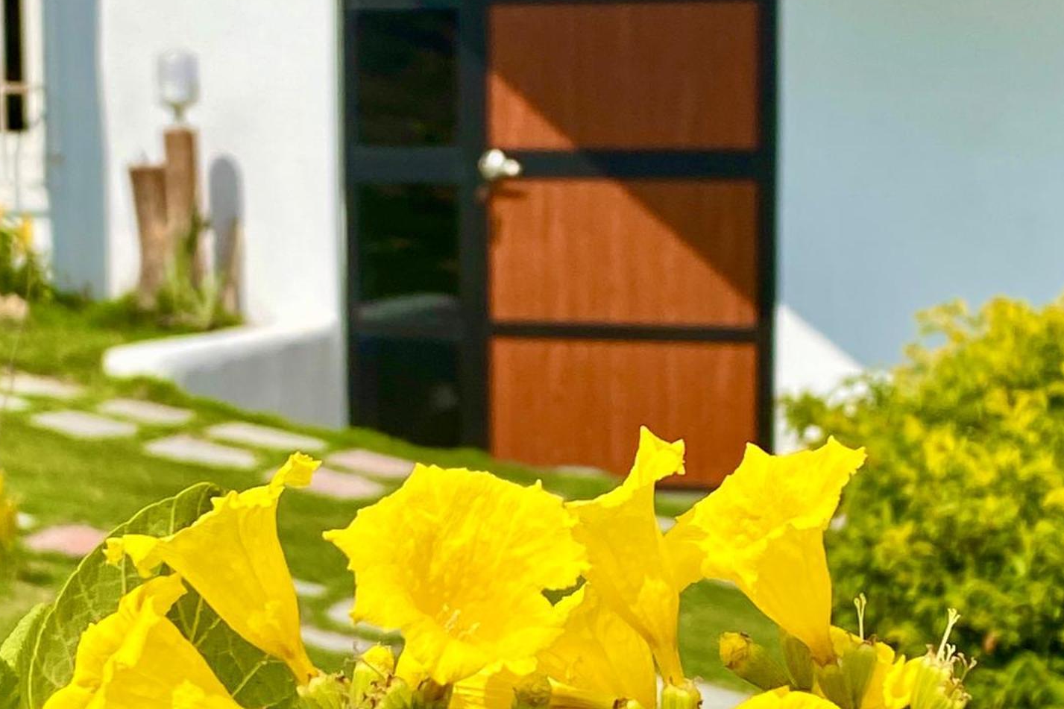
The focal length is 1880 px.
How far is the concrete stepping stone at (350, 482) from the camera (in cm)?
607.0
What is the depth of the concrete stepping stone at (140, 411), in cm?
659.8
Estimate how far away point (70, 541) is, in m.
5.02
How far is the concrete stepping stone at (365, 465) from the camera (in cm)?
659.8
